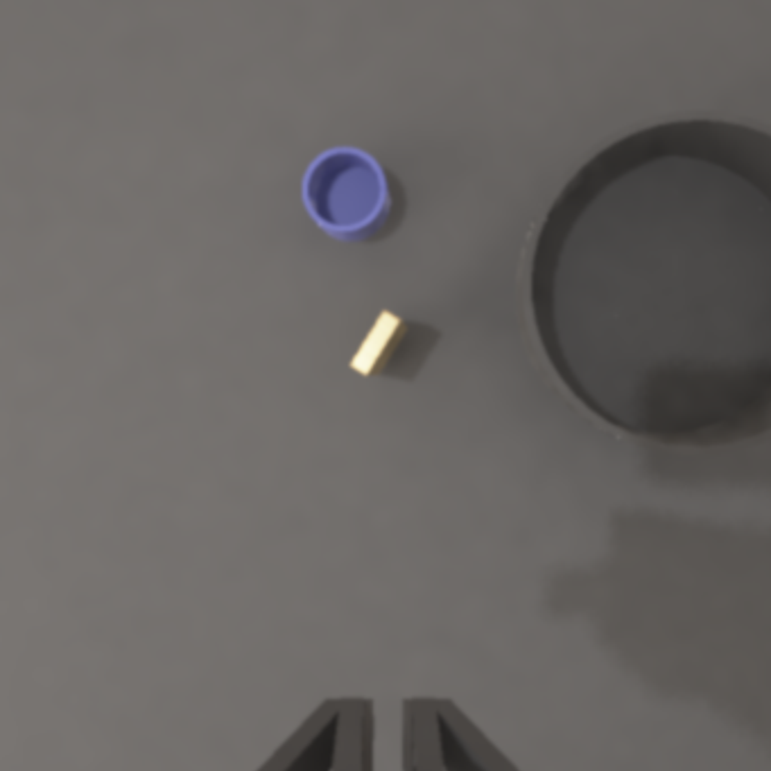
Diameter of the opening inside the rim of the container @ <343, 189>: 2.7 cm
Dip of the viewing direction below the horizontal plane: 86 degrees
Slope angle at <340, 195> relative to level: 0 degrees
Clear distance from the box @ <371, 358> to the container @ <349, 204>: 3.4 cm
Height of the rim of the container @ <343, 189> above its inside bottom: 2.2 cm
